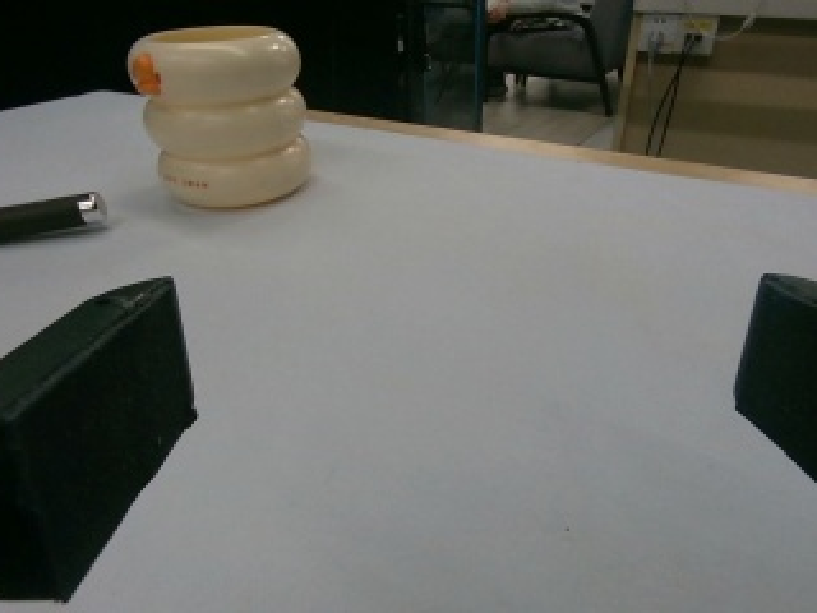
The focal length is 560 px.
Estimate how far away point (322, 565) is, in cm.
15.0
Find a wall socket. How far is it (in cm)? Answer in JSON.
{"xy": [665, 29], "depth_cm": 133.8}
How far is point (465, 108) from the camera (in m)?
2.062
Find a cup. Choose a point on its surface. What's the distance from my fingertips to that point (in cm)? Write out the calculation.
Where the fingertips would meet: at (466, 338), depth ≈ 11.2 cm
Cup: at (215, 72), depth ≈ 31.3 cm
Forward = object depth - fingertip depth = 31.3 - 11.2 = 20.1 cm
Right of the fingertips ≈ -12.6 cm
Down from the fingertips ≈ -13.9 cm
Distance = sqrt(forward^2 + right^2 + down^2) = sqrt(20.1^2 + (-12.6)^2 + (-13.9)^2) = 27.5 cm
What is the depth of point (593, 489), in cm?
16.9
